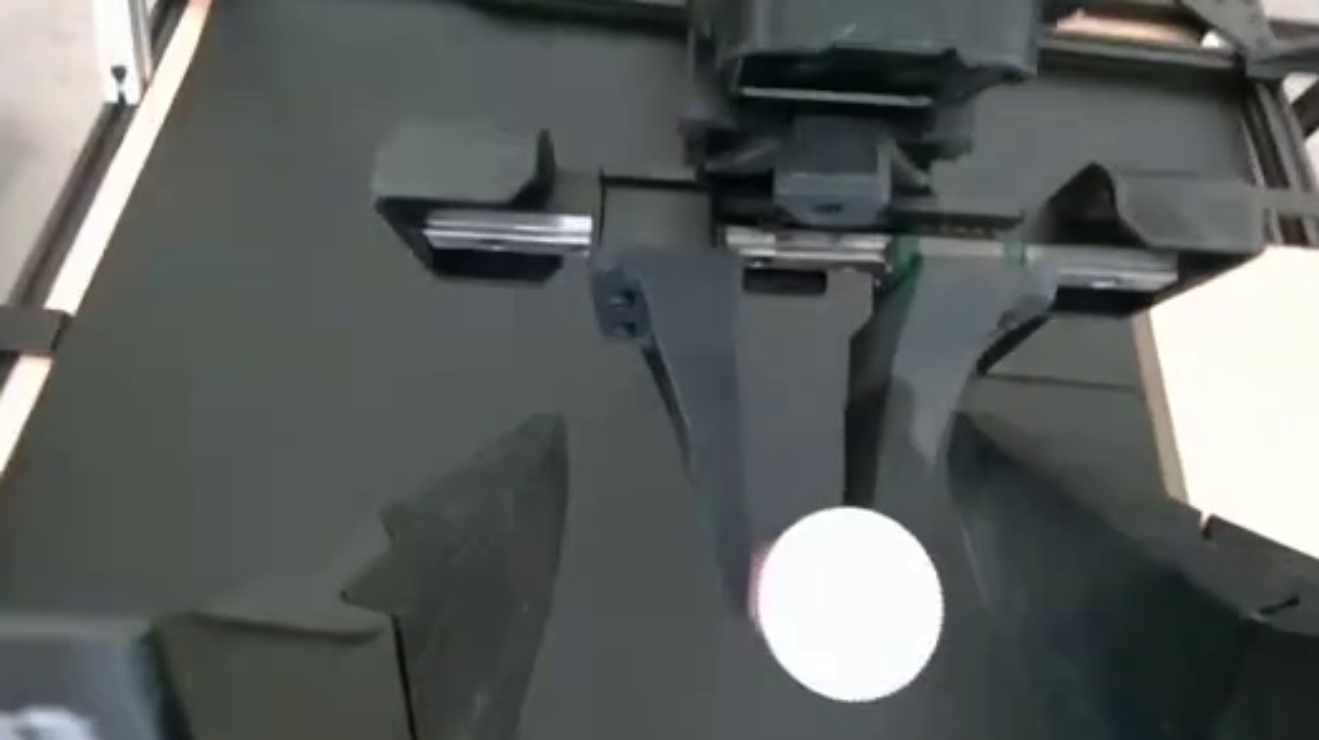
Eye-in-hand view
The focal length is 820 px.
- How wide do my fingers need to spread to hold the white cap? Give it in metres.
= 0.027
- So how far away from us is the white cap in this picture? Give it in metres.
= 0.119
